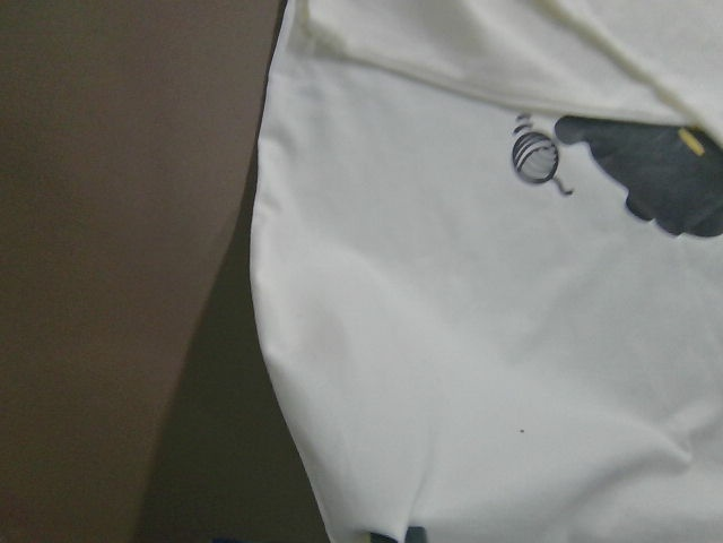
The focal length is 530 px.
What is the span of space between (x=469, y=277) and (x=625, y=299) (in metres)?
0.103

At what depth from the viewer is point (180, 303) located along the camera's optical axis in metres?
0.263

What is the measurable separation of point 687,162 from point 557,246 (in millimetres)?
109

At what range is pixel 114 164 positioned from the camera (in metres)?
0.255

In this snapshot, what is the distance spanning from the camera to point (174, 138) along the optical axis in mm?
262

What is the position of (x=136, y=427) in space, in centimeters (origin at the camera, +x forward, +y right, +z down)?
(26.0, -11.2, 7.5)

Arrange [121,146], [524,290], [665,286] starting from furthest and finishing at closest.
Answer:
[665,286] > [524,290] > [121,146]

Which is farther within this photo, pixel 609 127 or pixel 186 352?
pixel 609 127

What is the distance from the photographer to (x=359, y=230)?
0.923 feet

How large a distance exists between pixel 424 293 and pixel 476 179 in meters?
0.075

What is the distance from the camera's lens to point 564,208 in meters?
0.315

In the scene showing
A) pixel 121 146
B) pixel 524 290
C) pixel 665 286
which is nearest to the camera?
pixel 121 146

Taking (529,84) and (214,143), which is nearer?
(214,143)

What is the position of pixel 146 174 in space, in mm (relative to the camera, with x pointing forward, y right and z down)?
(259, -106, -49)

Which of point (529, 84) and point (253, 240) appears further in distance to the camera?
point (529, 84)

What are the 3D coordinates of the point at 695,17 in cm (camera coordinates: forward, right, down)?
(33.1, 21.1, -16.3)

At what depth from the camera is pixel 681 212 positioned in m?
0.329

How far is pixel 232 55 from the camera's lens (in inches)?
10.57

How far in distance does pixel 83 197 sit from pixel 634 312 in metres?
0.310

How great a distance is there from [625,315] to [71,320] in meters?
0.303

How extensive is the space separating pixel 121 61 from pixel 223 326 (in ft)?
0.454

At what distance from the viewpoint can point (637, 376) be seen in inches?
12.23

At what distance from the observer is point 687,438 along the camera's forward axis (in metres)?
0.310
